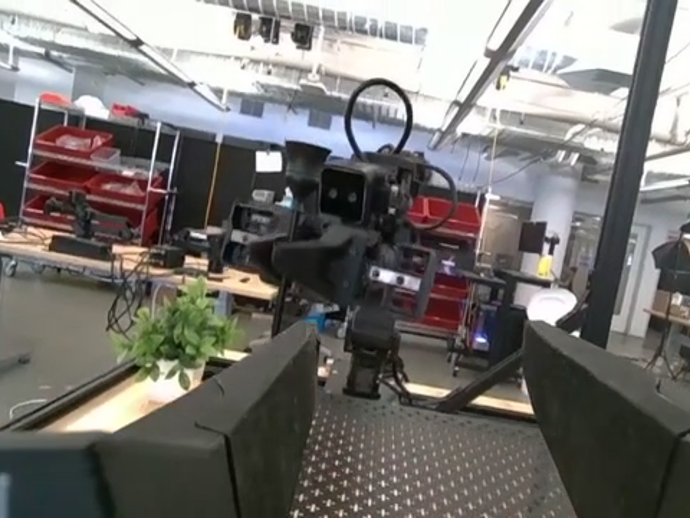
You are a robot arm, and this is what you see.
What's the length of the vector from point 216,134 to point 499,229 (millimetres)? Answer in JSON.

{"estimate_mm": 3172}

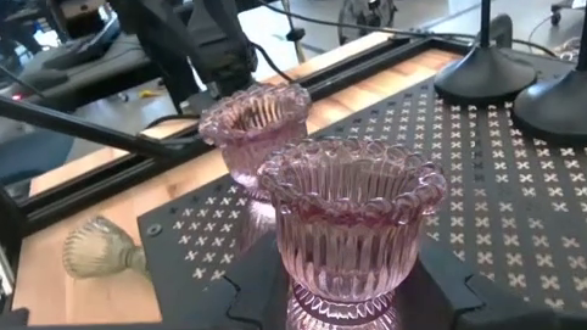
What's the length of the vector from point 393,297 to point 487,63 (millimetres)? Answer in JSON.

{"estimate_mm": 244}

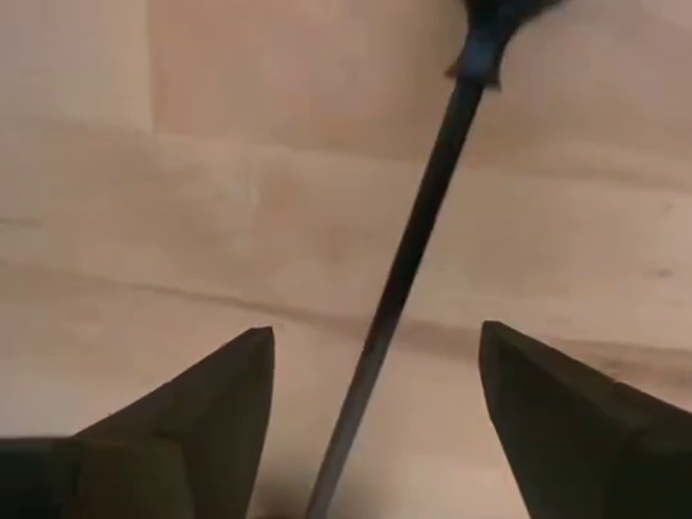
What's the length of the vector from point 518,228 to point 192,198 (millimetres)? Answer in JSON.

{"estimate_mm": 90}

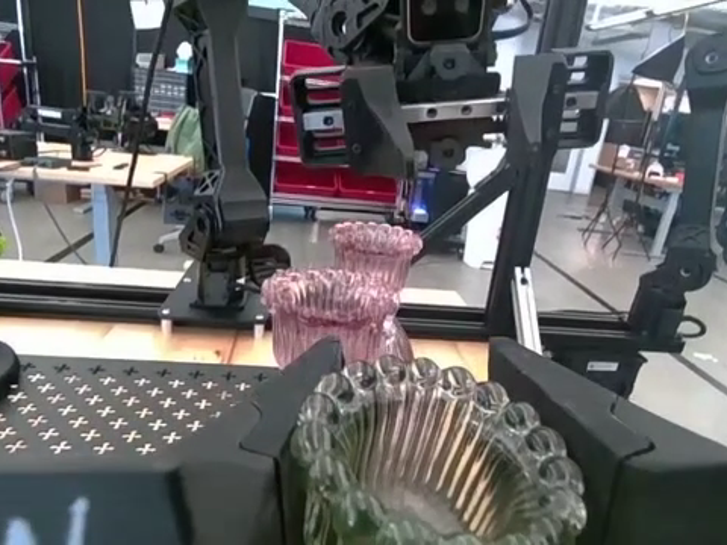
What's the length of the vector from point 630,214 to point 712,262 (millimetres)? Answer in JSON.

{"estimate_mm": 4236}

